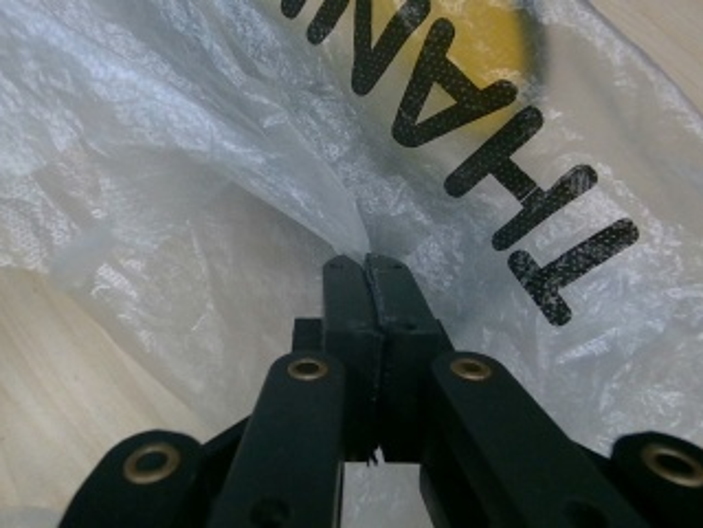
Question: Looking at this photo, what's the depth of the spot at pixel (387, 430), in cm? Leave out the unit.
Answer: 8.2

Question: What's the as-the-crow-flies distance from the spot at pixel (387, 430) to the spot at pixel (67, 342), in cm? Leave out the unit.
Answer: 15.4

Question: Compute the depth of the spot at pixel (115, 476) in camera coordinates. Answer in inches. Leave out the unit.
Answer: 2.1

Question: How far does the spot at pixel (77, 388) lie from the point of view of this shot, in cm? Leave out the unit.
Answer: 17.5

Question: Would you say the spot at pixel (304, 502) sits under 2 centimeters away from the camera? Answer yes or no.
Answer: No.

